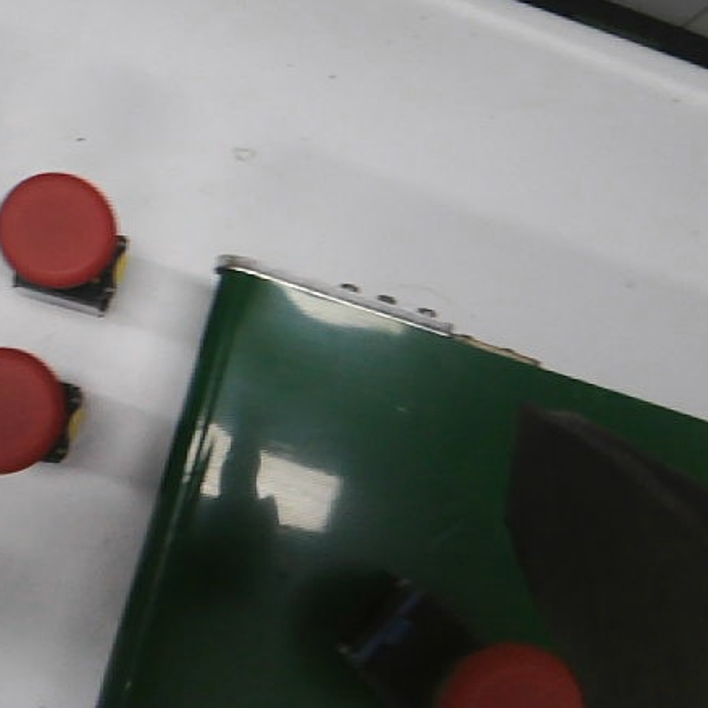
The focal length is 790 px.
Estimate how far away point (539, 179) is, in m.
0.363
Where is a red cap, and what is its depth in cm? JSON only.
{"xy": [505, 674], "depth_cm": 19.1}
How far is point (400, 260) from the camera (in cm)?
34.5
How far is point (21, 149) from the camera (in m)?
0.333
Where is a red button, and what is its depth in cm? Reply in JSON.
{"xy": [54, 224], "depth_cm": 25.4}
